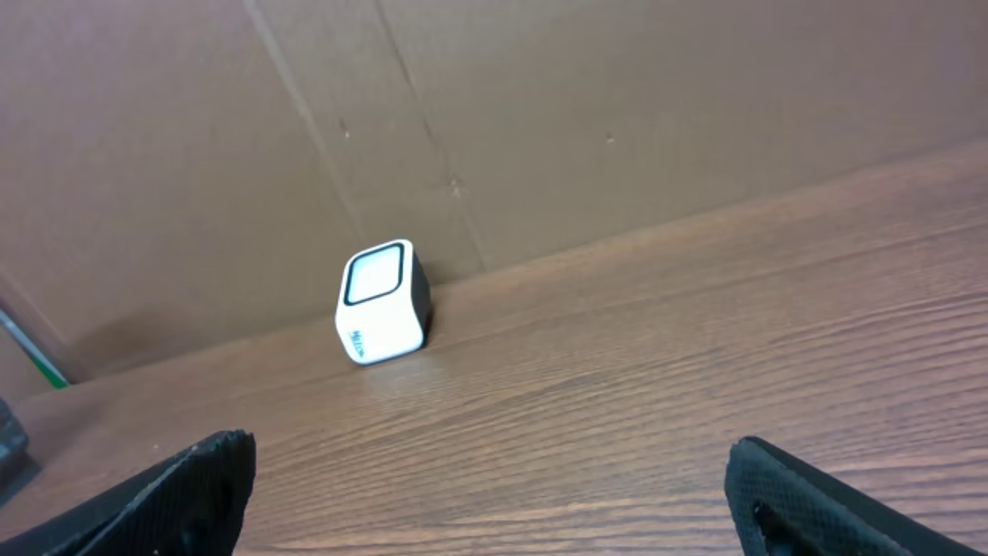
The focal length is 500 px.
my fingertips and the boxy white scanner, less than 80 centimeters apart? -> yes
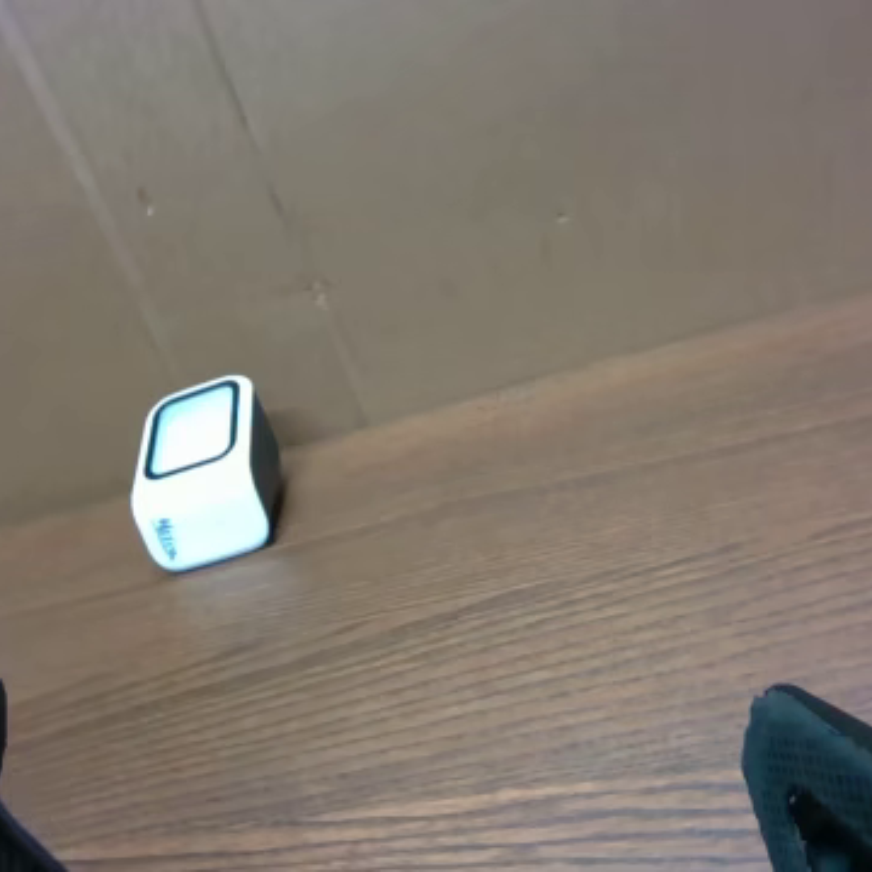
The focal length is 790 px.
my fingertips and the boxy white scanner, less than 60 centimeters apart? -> yes
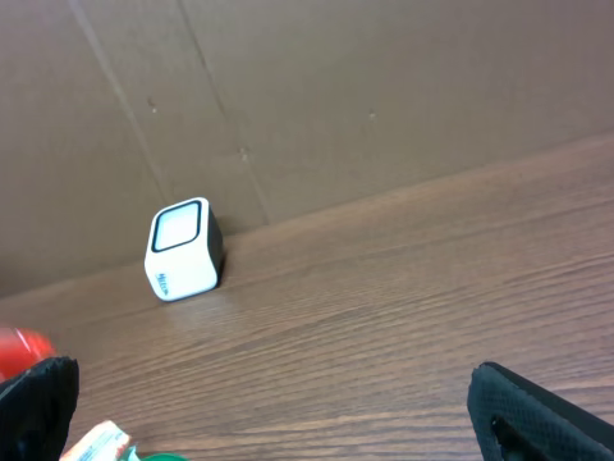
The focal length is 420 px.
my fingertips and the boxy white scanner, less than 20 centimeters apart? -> no
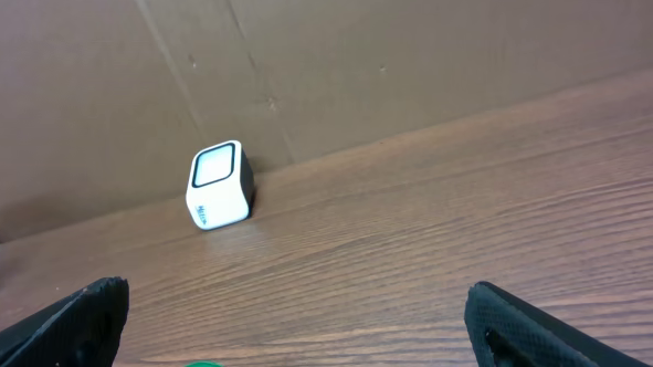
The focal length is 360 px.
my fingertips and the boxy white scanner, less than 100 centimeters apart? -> yes
